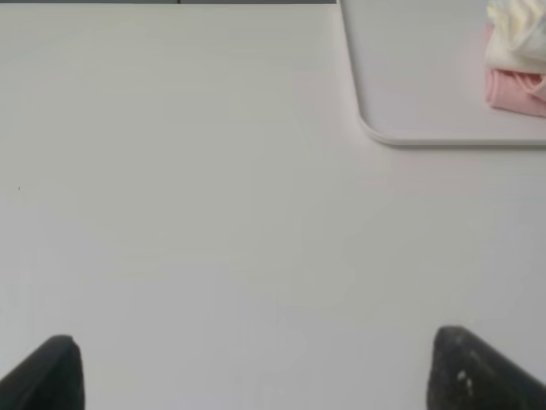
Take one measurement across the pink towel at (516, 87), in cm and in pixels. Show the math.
Physical size ≈ 3.4 cm
Edges: (513, 111), (518, 72)
Apparent size = sqrt((518 - 513)^2 + (111 - 72)^2) = 39 px
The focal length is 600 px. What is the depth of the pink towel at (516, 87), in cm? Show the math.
Depth = focal length * physical size / apparent size = 600 * 3.4 / 39 = 52.3 cm
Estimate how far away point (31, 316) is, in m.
0.420
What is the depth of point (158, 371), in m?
0.397
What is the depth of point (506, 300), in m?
0.438
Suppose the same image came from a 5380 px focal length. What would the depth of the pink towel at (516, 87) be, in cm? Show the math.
Depth = focal length * physical size / apparent size = 5380 * 3.4 / 39 = 469.0 cm
